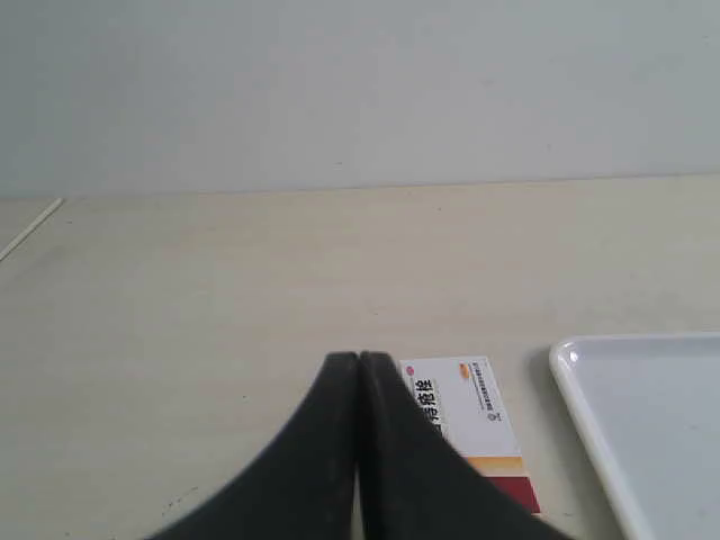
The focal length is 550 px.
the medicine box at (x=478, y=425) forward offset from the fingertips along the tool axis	15.6cm
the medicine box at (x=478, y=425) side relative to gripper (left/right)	right
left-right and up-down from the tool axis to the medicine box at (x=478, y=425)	6.6cm right, 13.3cm down
